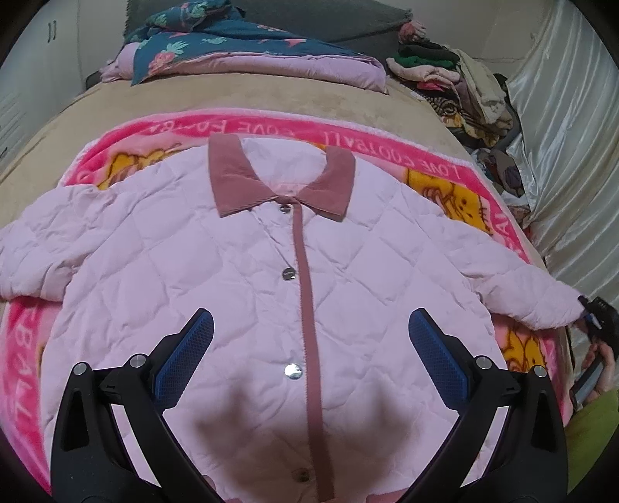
<question>What's the range from the camera to the spot at pixel (139, 357) in mm? Answer in JSON.</question>
<answer>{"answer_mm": 61}</answer>
<question>What's the range from the camera to the spot at pixel (417, 92) in mm? Answer in JSON.</question>
<answer>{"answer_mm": 1178}</answer>
<question>What's the range from the camera to the spot at pixel (227, 77) in mm? Answer in JSON.</question>
<answer>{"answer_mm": 734}</answer>
<question>What's the range from the camera to the spot at pixel (471, 238) in mm? Answer in JSON.</question>
<answer>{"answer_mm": 323}</answer>
<question>What's the range from the camera to the spot at pixel (365, 191) in mm? Answer in JSON.</question>
<answer>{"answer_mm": 329}</answer>
<question>What's the range from the camera to the spot at pixel (117, 143) in mm? Answer in JSON.</question>
<answer>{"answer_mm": 340}</answer>
